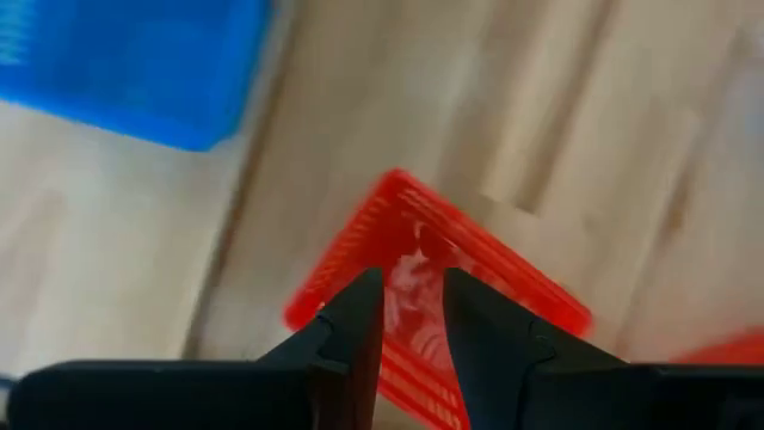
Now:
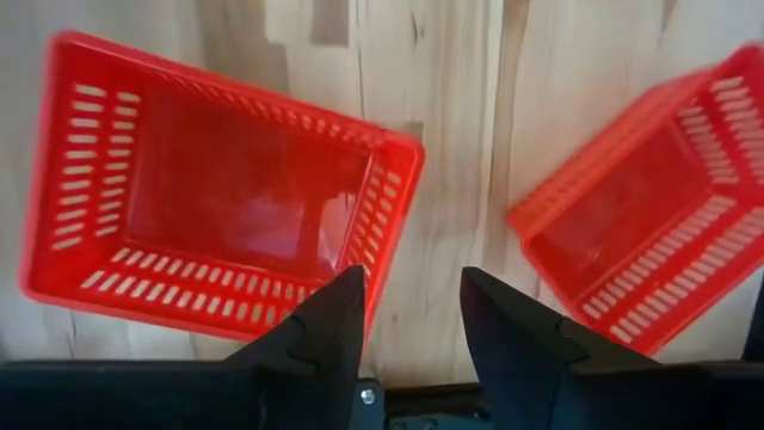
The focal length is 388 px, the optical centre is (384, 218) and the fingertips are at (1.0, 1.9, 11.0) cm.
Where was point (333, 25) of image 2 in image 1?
[532, 199]
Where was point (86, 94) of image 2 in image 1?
[377, 203]
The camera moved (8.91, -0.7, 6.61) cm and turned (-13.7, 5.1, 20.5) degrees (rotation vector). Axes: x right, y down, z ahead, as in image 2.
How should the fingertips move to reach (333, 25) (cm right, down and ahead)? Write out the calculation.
Match in image 1: (532, 199)
Lens distortion: small
Corrected for the turn = (532, 199) rotated by (13.7, -5.1, -20.5) degrees = (468, 60)
Parallax in x = 468 - 333 = 135 px
Pixels from centre = 468 - 384 = 84 px
Depth = (focal length * move right - pixels from centre * move ahead) / parallax = (388 * 8.91 - 84 * 6.61) / 135 = (3457.08 - 555.24) / 135 = 2901.84 / 135 = 21.5 cm
Right of the camera = (x - centre x) * depth / focal length = (333 - 384) * 21.5 / 388 = -2.8 cm
Down from the camera = (y - centre y) * depth / focal length = (25 - 218) * 21.5 / 388 = -10.7 cm
From the fingertips = (right, down, depth) - fingertips = (-2.8, -10.7, 21.5) - (1.0, 1.9, 11.0) = (-3.8, -12.6, 10.5) cm
Between the fingers? no
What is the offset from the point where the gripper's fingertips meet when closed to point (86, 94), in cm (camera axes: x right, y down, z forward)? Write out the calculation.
Match in image 1: (377, 203)
Lens distortion: small
Corrected for the turn = (377, 203) rotated by (13.7, -5.1, -20.5) degrees = (320, 119)
Parallax in x = 320 - 86 = 234 px
Pixels from centre = 320 - 384 = -64 px
Depth = (focal length * move right - pixels from centre * move ahead) / parallax = (388 * 8.91 - (-64) * 6.61) / 234 = (3457.08 - (-423.04)) / 234 = 3880.12 / 234 = 16.6 cm
Right of the camera: about -12.9 cm
Down from the camera: about -5.4 cm
From the fingertips = (right, down, depth) - fingertips = (-12.9, -5.4, 16.6) - (1.0, 1.9, 11.0) = (-13.9, -7.3, 5.6) cm
Between the fingers? no
